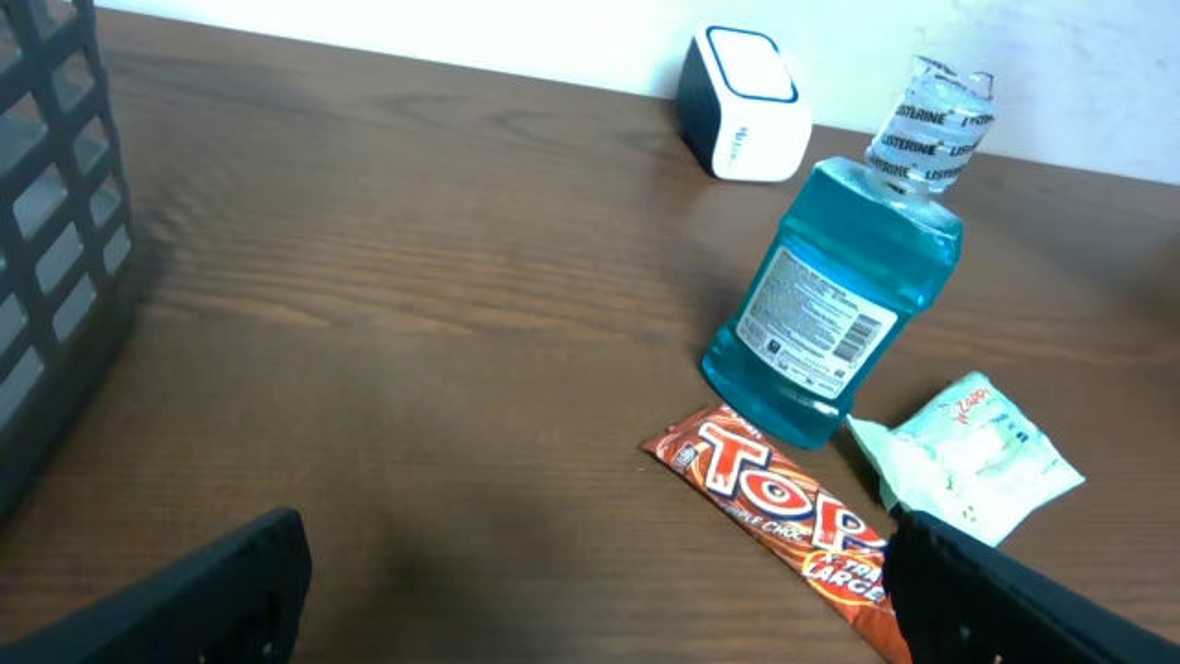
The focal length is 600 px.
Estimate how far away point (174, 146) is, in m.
0.372
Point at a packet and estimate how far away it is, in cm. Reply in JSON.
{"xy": [968, 463], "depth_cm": 28.9}
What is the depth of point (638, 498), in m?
0.265
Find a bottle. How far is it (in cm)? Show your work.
Pixel: (861, 257)
Edge pixels: (795, 201), (939, 291)
Apparent size = sqrt((939 - 795)^2 + (291 - 201)^2) = 170 px
Actual size ≈ 6.7 cm
Depth = focal length * actual size / apparent size = 600 * 6.7 / 170 = 23.6 cm
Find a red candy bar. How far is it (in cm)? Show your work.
Pixel: (710, 449)
Edge pixels: (775, 554), (827, 493)
Apparent size = sqrt((827 - 775)^2 + (554 - 493)^2) = 80 px
Actual size ≈ 3.5 cm
Depth = focal length * actual size / apparent size = 600 * 3.5 / 80 = 26.2 cm
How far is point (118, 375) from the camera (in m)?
0.251
